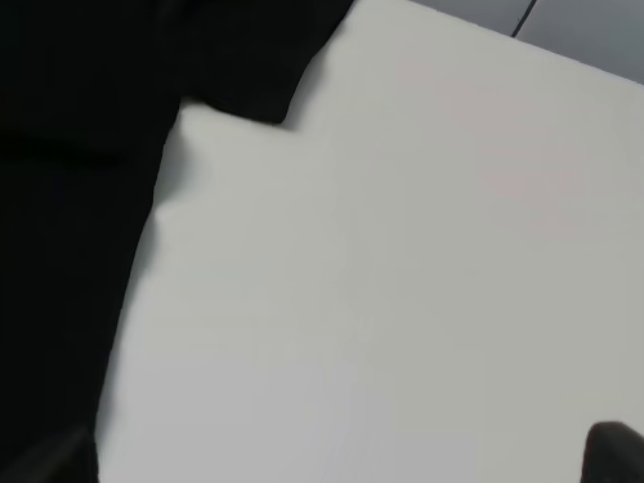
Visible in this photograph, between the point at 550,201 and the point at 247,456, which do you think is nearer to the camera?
the point at 247,456

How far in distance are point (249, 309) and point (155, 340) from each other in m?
0.058

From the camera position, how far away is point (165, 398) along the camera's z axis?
419 millimetres

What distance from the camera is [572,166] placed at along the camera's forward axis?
1.939 feet

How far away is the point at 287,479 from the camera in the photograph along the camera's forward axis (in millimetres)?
416

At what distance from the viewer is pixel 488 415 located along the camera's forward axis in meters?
0.468

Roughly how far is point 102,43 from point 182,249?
0.171 metres

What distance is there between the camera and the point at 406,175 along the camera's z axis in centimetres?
54.2

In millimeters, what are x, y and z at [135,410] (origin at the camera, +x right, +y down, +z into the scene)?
(-98, 89, 412)

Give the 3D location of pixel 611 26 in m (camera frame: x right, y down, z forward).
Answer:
(0.260, -0.194, 0.718)

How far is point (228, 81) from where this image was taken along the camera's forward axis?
546mm

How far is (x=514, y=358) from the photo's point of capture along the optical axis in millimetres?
492

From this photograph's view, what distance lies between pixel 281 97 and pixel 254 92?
1.9 centimetres

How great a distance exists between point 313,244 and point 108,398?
157 millimetres

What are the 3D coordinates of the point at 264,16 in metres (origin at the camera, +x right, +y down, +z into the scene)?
(-0.043, -0.171, 0.598)

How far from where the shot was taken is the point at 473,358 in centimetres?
48.4

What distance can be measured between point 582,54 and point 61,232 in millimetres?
523

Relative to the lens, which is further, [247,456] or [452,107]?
[452,107]

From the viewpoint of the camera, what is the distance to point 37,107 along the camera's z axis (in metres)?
0.494

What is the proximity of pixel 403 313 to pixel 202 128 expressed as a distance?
0.179 m
